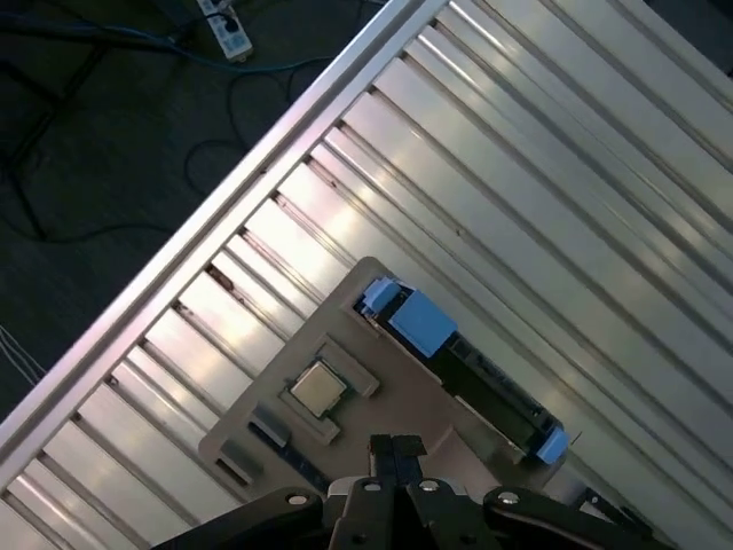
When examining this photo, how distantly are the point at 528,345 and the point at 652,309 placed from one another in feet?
0.363

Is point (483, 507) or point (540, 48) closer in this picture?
point (483, 507)

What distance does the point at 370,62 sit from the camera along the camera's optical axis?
37.9 centimetres

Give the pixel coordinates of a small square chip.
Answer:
(318, 390)

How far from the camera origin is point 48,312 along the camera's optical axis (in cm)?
118.5

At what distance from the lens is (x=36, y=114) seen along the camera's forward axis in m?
1.183

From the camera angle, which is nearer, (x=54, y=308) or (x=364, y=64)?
(x=364, y=64)

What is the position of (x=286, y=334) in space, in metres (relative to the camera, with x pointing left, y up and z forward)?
(0.063, -0.042, 0.368)

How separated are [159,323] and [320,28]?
1.134 m

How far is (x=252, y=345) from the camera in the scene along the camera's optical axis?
36.7 cm

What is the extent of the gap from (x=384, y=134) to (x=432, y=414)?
0.760 ft

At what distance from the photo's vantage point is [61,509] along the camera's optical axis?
0.357 meters

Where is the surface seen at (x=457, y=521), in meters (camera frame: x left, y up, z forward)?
(-0.020, -0.053, 0.099)

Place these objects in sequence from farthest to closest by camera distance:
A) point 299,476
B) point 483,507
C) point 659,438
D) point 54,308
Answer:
point 54,308 → point 659,438 → point 299,476 → point 483,507

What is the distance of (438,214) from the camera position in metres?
0.380

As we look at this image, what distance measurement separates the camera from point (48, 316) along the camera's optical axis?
118.5 centimetres

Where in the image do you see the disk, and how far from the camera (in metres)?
(486,385), 0.217 metres

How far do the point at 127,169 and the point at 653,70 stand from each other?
1.204 metres

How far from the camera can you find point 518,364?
37.3 centimetres
